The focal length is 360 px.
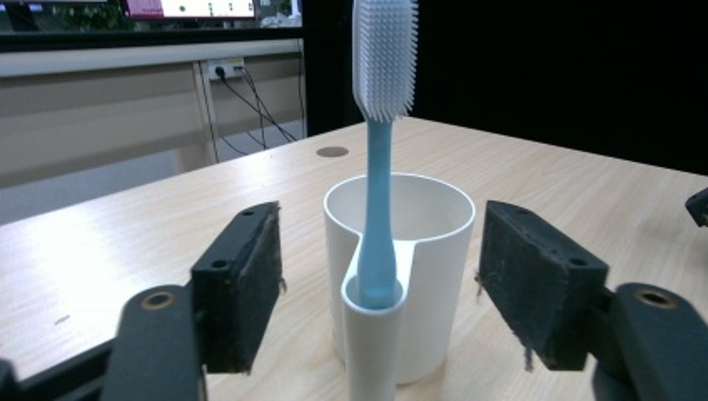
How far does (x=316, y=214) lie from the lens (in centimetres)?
36.6

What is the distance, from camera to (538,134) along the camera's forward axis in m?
1.008

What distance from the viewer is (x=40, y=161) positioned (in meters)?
1.096

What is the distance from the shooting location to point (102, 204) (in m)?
0.384

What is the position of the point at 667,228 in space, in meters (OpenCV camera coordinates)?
(0.296, 0.026, 0.341)

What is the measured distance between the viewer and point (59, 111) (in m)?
1.083

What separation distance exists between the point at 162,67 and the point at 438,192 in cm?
130.0

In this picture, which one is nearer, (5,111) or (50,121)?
(5,111)

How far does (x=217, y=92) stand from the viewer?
1354mm

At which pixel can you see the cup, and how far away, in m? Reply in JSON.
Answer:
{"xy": [434, 284], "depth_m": 0.164}

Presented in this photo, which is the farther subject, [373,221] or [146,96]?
[146,96]

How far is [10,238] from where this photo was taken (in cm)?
32.9

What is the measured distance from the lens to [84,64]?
1.066 m

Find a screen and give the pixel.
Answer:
(192,9)

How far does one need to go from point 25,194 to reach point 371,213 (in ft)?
4.661

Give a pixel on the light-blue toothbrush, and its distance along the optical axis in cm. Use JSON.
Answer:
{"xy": [379, 209], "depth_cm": 10.1}

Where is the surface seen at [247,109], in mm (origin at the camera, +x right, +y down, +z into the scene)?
(-427, -367, 1455)

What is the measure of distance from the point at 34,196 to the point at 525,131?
1493 mm

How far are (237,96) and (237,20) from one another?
396 mm

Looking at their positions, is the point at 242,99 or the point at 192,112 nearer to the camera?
the point at 192,112
